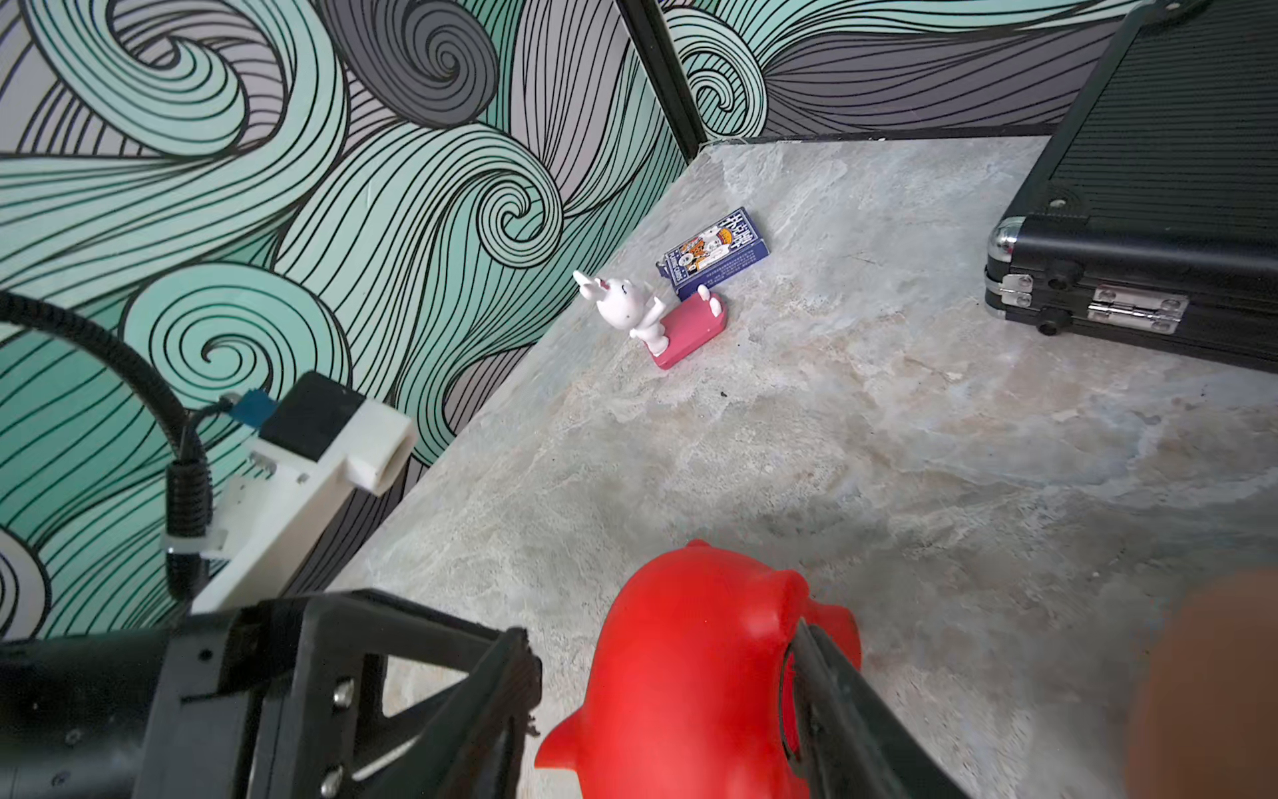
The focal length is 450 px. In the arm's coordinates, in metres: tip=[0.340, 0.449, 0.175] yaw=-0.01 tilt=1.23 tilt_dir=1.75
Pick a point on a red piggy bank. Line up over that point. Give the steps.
Red piggy bank: at (692, 678)
Going straight down, the gripper lands at: (751, 706)
Error right in the image ≈ -0.018 m
Error up in the image ≈ 0.007 m
Image right, in the arm's axes = (cos(yaw), sin(yaw)) = (cos(-0.01), sin(-0.01)) = (1.000, -0.010)
Image up, in the arm's axes = (-sin(yaw), cos(yaw)) = (0.010, 1.000)
Move = error right * image right + error up * image up = -0.018 * (1.000, -0.010) + 0.007 * (0.010, 1.000) = (-0.018, 0.007) m
Goal = tip + move = (0.340, 0.449) + (-0.018, 0.007) = (0.322, 0.456) m
Length of the move = sqrt((-0.018)^2 + 0.007^2) = 0.019 m
Lined up before moving (within 0.02 m)? 0.019 < 0.02, so yes
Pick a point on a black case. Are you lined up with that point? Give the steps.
Black case: at (1142, 207)
Going straight down, the gripper lands at: (751, 706)
Error right in the image ≈ 0.204 m
Error up in the image ≈ 0.178 m
Image right, in the arm's axes = (cos(yaw), sin(yaw)) = (cos(-0.01), sin(-0.01)) = (1.000, -0.010)
Image up, in the arm's axes = (-sin(yaw), cos(yaw)) = (0.010, 1.000)
Move = error right * image right + error up * image up = 0.204 * (1.000, -0.010) + 0.178 * (0.010, 1.000) = (0.206, 0.176) m
Goal = tip + move = (0.340, 0.449) + (0.206, 0.176) = (0.546, 0.625) m
Length of the move = sqrt(0.206^2 + 0.176^2) = 0.271 m
Lined up (within 0.02 m)? 0.271 >= 0.02, so no
